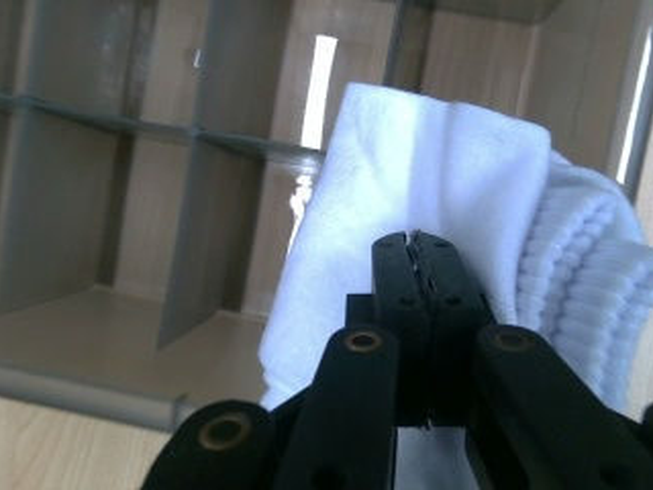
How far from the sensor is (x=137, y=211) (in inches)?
7.89

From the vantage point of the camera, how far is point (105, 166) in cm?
19.6

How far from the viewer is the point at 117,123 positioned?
163 mm

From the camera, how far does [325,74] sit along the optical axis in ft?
0.608

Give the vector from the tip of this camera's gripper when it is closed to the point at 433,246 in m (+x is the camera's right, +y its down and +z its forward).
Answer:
(0.003, -0.006, -0.020)

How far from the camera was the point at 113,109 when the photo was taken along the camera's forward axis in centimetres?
19.3

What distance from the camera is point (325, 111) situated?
0.611ft

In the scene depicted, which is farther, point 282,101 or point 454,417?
point 282,101

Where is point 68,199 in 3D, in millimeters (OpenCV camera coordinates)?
(-100, -18, 179)

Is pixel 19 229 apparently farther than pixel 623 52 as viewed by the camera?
Yes

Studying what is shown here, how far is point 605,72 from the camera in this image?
11.1cm

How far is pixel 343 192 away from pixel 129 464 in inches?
7.23

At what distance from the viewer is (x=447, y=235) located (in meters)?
0.094

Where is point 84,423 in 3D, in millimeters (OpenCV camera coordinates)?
(-111, 82, 212)

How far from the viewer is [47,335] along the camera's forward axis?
0.150 meters

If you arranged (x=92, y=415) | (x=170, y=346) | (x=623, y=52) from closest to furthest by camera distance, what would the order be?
1. (x=623, y=52)
2. (x=92, y=415)
3. (x=170, y=346)

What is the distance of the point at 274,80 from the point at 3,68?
12.1 centimetres

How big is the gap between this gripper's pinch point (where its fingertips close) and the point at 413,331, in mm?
38

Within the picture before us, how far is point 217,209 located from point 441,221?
103 mm

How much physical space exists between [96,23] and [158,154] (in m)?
0.053

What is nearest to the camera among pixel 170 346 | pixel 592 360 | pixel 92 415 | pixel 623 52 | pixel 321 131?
pixel 592 360

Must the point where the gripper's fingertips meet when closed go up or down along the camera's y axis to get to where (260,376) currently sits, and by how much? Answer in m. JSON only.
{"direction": "down", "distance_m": 0.036}

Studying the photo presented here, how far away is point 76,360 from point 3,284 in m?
0.048

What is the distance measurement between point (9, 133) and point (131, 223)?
2.73 inches

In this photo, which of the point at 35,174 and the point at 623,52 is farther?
the point at 35,174

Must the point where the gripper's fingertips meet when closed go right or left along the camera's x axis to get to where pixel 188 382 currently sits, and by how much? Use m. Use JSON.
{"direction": "left", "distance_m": 0.060}

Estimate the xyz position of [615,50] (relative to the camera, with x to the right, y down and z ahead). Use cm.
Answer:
(7.4, -5.0, 10.7)
